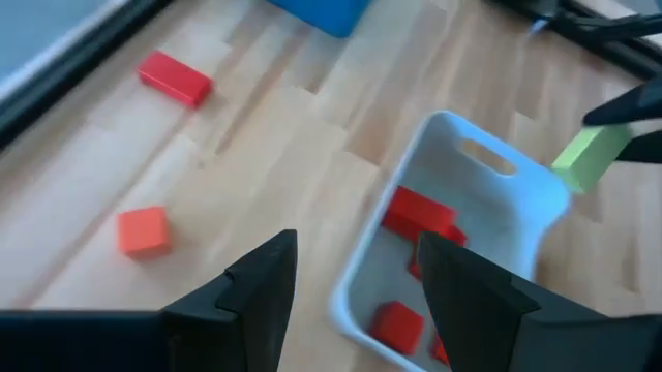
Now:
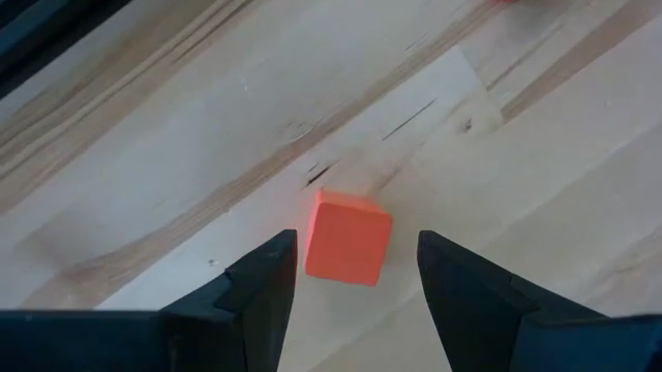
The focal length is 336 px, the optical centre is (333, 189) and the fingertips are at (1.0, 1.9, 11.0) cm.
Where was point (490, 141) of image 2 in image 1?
[216, 168]
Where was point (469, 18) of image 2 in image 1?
[178, 121]
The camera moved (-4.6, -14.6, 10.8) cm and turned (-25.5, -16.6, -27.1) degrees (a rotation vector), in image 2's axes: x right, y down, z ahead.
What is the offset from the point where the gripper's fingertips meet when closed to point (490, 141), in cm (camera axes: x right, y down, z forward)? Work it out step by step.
Match in image 1: (216, 168)
Lens distortion: small
With the camera's turn undone = (216, 168) rotated by (25.5, 16.6, 27.1) degrees = (368, -24)
Parallax in y = -24 - 141 = -165 px
Pixels from centre = -24 - 189 = -213 px
Depth = (focal length * move down - pixels from centre * move ahead) / parallax = (336 * (-14.6) - (-213) * 10.8) / (-165) = (-4905.6 - (-2300.4)) / (-165) = -2605.2 / (-165) = 15.8 cm
Right of the camera = (x - centre x) * depth / focal length = (490 - 333) * 15.8 / 336 = 7.4 cm
Down from the camera = (y - centre y) * depth / focal length = (141 - 189) * 15.8 / 336 = -2.3 cm
From the fingertips = (right, down, depth) - fingertips = (7.4, -2.3, 15.8) - (1.0, 1.9, 11.0) = (6.4, -4.2, 4.8) cm
Is that point where the fingertips would close? no
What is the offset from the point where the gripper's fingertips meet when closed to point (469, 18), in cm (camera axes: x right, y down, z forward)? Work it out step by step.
Match in image 1: (178, 121)
Lens distortion: small
With the camera's turn undone = (178, 121) rotated by (25.5, 16.6, 27.1) degrees = (352, -102)
Parallax in y = -102 - 18 = -120 px
Pixels from centre = -102 - 189 = -291 px
Depth = (focal length * move down - pixels from centre * move ahead) / parallax = (336 * (-14.6) - (-291) * 10.8) / (-120) = (-4905.6 - (-3142.8)) / (-120) = -1762.8 / (-120) = 14.7 cm
Right of the camera = (x - centre x) * depth / focal length = (469 - 333) * 14.7 / 336 = 5.9 cm
Down from the camera = (y - centre y) * depth / focal length = (18 - 189) * 14.7 / 336 = -7.5 cm
From the fingertips = (right, down, depth) - fingertips = (5.9, -7.5, 14.7) - (1.0, 1.9, 11.0) = (4.9, -9.4, 3.7) cm
Is that point where the fingertips would close? no
